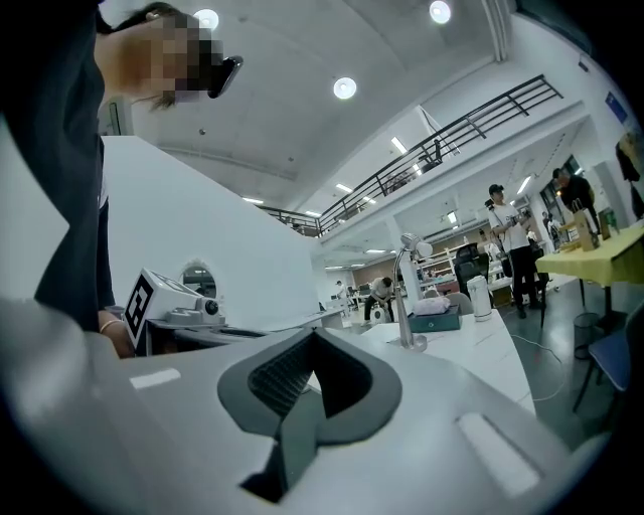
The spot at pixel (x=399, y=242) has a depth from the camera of 2.99 meters.
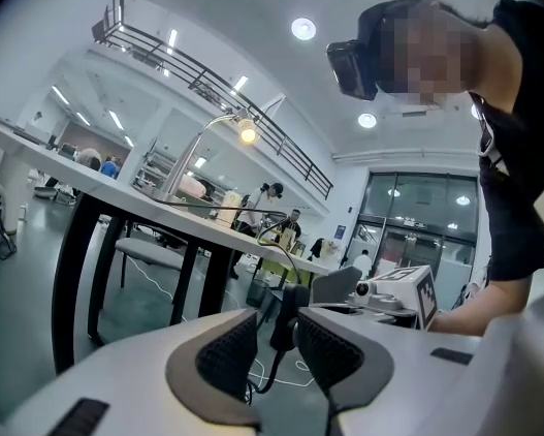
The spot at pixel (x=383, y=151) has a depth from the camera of 4.12 meters.
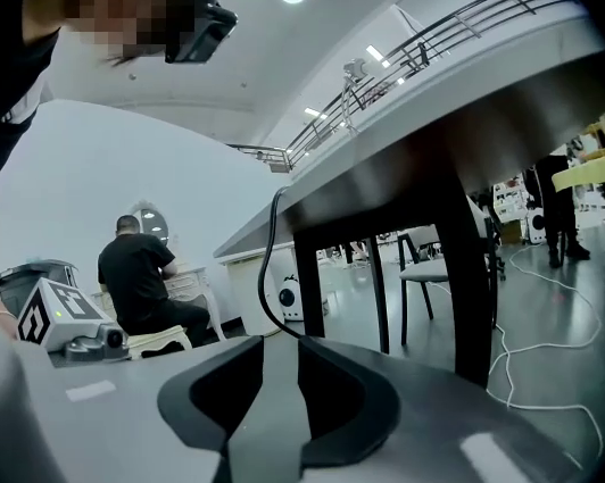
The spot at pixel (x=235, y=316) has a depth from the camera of 1.71 meters.
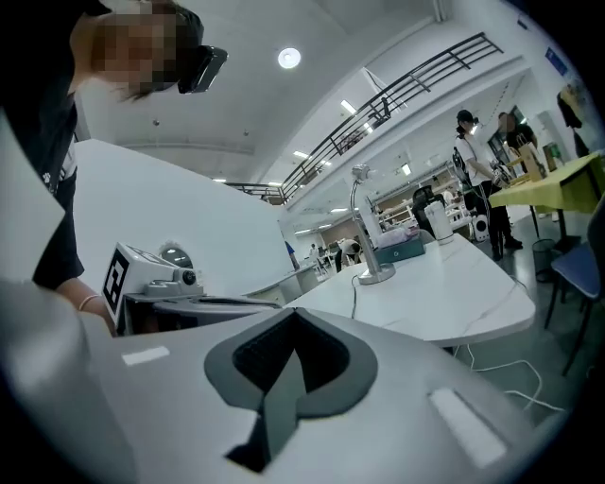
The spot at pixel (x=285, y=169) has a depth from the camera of 6.79 meters.
